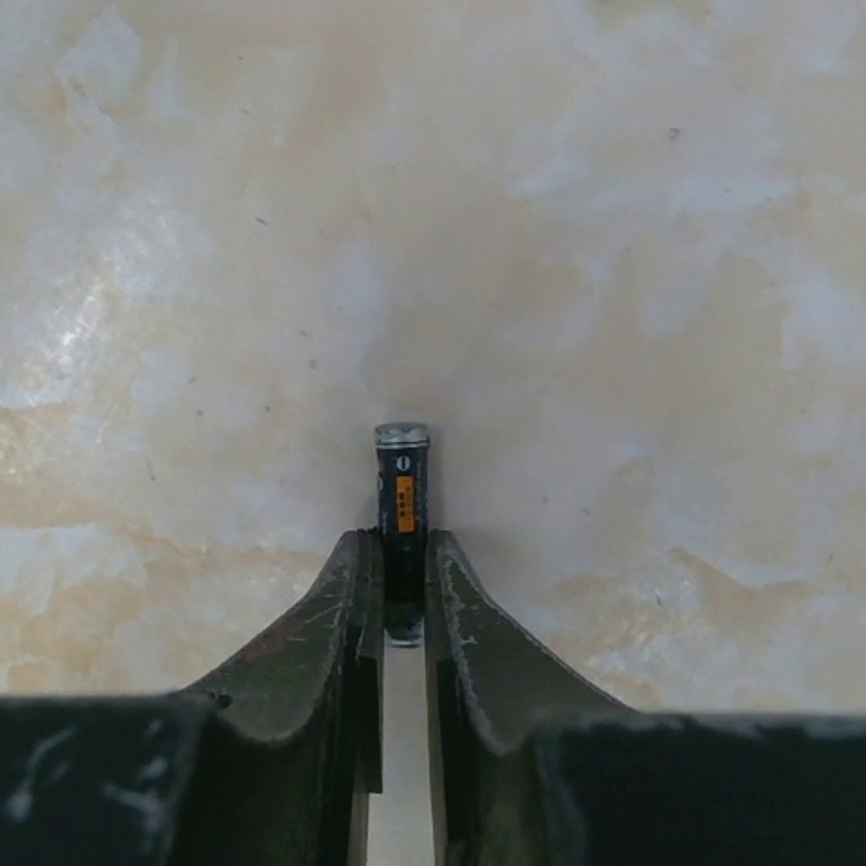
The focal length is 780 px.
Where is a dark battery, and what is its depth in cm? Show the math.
Pixel: (399, 437)
Opposite edges: (402, 423), (402, 644)
Apparent size = 644 − 423 = 221 px
Actual size ≈ 4.2 cm
Depth = focal length × actual size / apparent size = 780 × 4.2 / 221 = 14.8 cm
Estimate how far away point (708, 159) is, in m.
0.145
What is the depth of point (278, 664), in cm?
8.3
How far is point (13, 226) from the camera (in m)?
0.149
